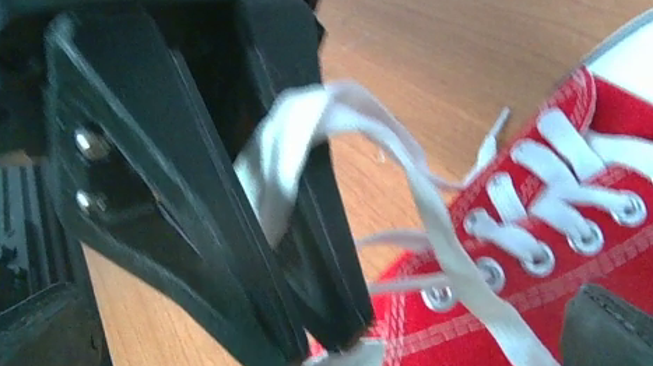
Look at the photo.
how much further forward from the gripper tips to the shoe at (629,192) 70 mm
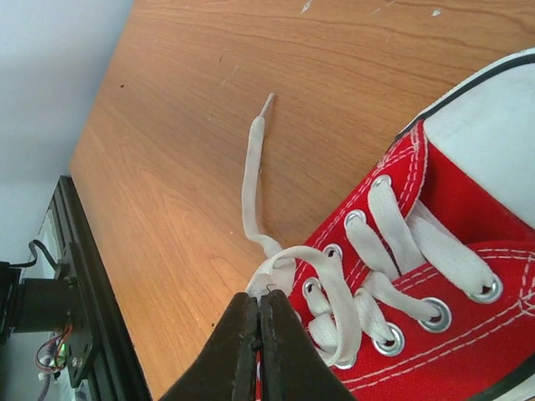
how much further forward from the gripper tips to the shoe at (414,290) 14 mm
